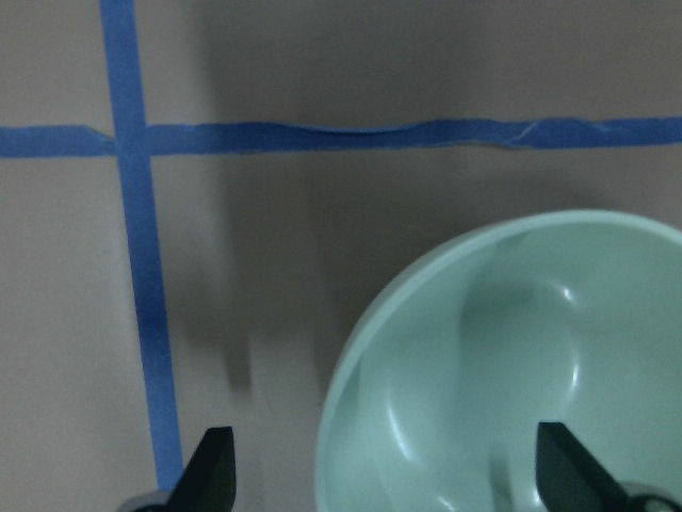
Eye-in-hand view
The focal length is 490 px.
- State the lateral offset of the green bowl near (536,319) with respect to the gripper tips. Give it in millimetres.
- For the green bowl near (536,319): 58 millimetres right.
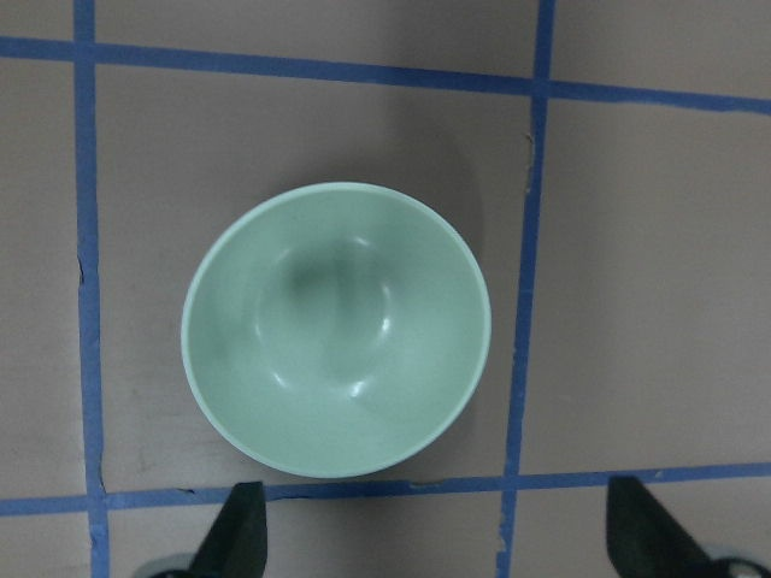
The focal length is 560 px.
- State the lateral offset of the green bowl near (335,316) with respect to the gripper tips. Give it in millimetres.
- For the green bowl near (335,316): 43 millimetres left.
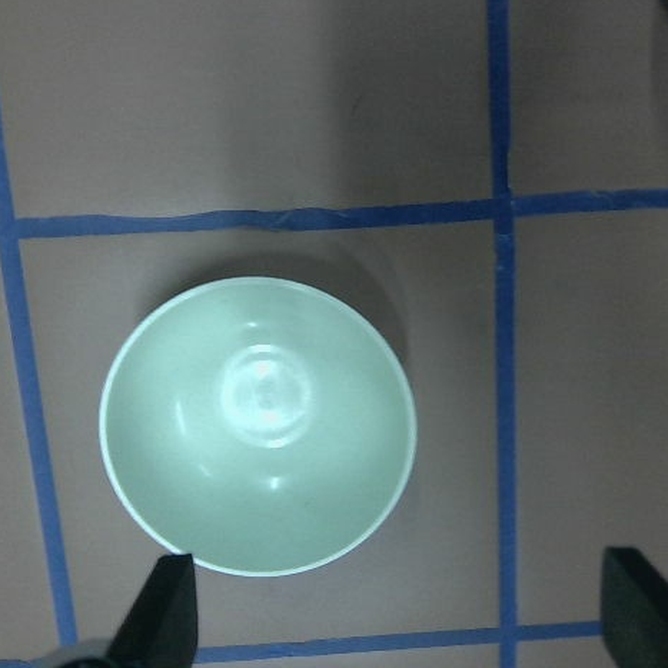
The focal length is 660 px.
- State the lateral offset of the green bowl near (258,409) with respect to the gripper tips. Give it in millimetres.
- For the green bowl near (258,409): 57 millimetres left.
